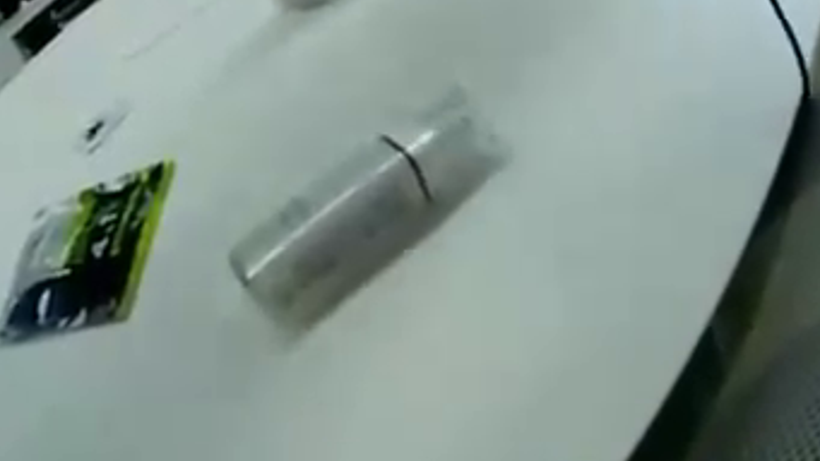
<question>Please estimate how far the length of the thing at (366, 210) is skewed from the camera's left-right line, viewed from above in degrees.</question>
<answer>37</answer>
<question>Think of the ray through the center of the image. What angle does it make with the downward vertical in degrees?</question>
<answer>41</answer>
